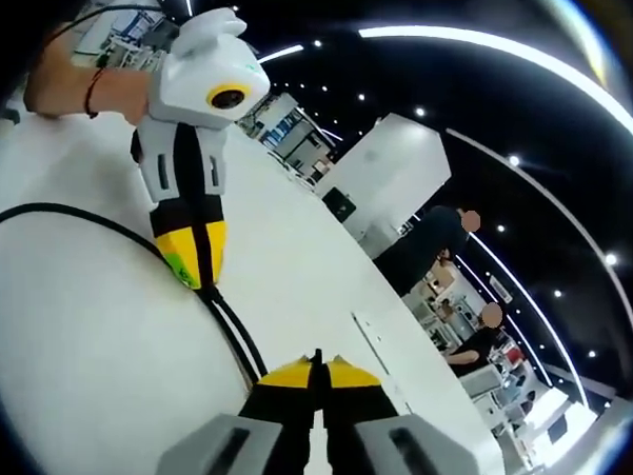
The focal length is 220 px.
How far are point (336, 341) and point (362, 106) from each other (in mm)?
4511

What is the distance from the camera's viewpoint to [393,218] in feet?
9.527

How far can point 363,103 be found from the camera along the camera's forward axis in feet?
11.869

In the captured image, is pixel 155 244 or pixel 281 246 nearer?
pixel 155 244

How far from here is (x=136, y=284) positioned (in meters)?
0.110

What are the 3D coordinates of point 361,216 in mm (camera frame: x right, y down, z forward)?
(546, -258, 2642)

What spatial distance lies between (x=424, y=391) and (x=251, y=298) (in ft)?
1.204

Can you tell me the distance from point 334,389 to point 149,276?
141 millimetres

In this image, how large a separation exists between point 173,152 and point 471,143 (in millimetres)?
3117

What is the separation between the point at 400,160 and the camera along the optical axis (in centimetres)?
252.3

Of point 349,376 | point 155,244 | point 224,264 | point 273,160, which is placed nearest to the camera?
point 349,376

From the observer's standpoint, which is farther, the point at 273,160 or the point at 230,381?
the point at 273,160

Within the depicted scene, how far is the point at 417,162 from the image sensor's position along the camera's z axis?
251.0 centimetres

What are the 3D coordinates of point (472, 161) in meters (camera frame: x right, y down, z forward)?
(2.285, -1.172, 2.550)

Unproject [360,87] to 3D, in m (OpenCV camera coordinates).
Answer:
(0.765, -2.651, 3.205)

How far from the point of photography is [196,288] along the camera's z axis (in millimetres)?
144

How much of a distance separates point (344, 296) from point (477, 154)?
319.3 cm

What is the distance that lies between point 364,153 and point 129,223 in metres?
3.131

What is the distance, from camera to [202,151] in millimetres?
146

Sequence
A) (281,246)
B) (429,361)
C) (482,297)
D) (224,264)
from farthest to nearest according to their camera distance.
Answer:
(482,297) → (429,361) → (281,246) → (224,264)

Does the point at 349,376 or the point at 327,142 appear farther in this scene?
the point at 327,142

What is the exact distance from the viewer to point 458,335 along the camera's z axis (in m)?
1.832

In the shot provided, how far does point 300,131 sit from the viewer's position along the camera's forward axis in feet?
17.743
